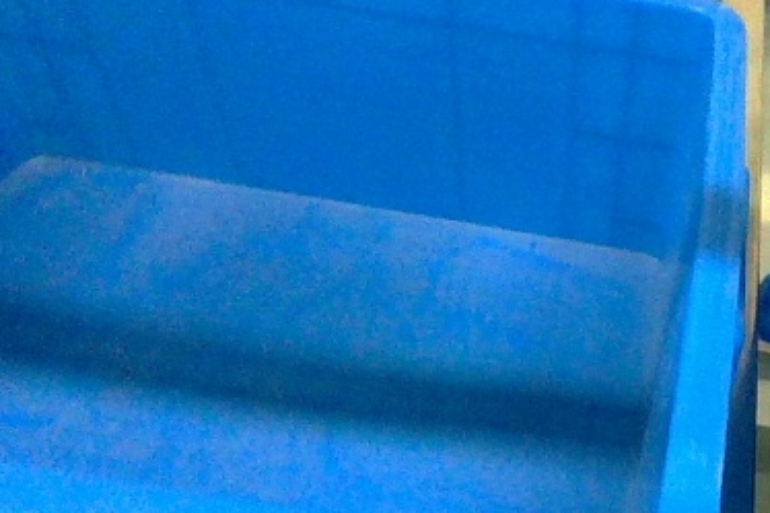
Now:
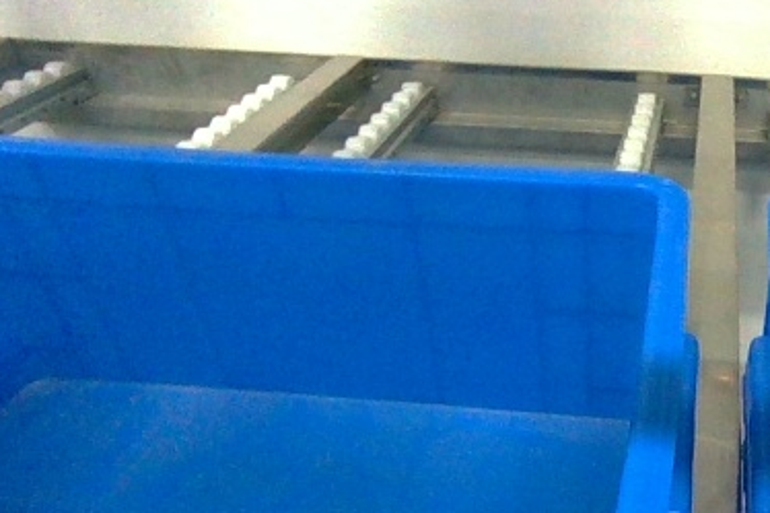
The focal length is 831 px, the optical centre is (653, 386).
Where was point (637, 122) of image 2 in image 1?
out of view
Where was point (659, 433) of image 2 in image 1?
[725, 258]
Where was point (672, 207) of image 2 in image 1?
[729, 34]
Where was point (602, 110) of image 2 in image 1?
out of view
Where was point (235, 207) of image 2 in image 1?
out of view
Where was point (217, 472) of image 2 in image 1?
[234, 269]
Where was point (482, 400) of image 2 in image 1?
[504, 221]
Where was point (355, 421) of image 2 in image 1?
[373, 230]
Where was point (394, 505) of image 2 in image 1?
[415, 317]
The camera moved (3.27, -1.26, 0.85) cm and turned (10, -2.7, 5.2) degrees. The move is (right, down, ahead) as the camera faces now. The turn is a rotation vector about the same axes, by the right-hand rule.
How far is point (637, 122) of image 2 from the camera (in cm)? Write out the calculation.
Same point in image 1: out of view, so can't triangulate
Depth by eye ≈ 93.7 cm
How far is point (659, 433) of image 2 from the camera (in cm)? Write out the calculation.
Same point in image 1: (725, 258)
Lens distortion: small
With the camera's turn undone = (725, 258) rotated by (-10, 2.7, -5.2) degrees = (758, 396)
Parallax in x = 758 - 659 = 99 px
Pixels from centre = 758 - 653 = 105 px
Depth = (focal length * move right - pixels from centre * move ahead) / parallax = (831 * 3.27 - 105 * 0.85) / 99 = (2717.37 - 89.25) / 99 = 2628.12 / 99 = 26.5 cm
